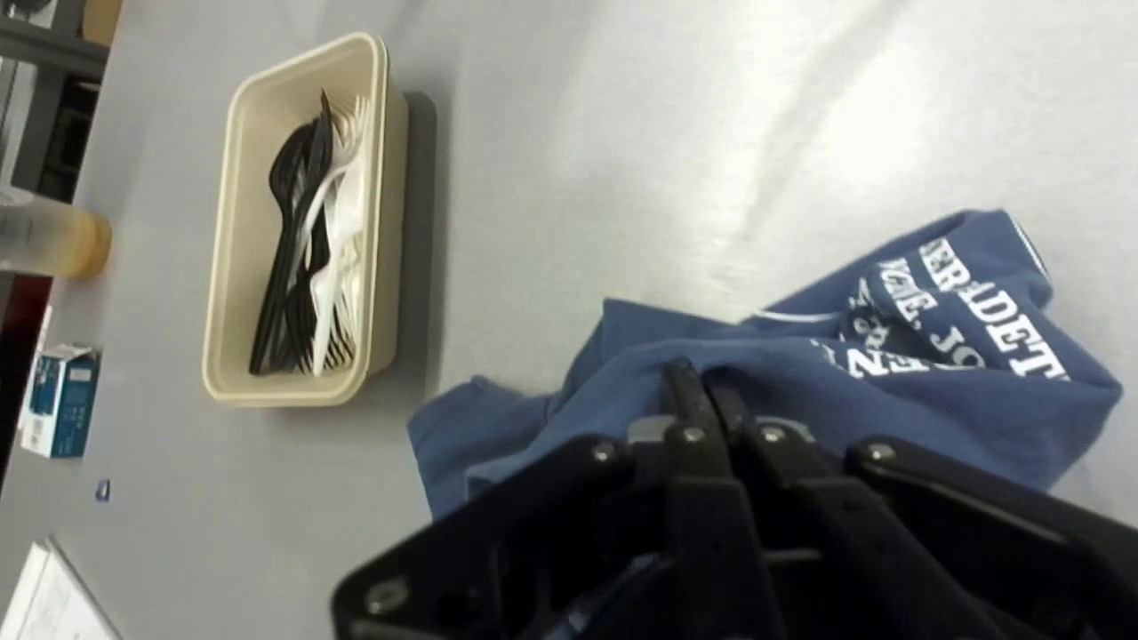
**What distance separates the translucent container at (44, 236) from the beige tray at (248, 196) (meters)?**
0.27 m.

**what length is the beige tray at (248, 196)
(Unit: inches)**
9 in.

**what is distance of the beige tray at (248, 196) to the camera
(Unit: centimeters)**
46 cm.

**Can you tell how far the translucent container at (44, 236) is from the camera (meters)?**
0.58 m.

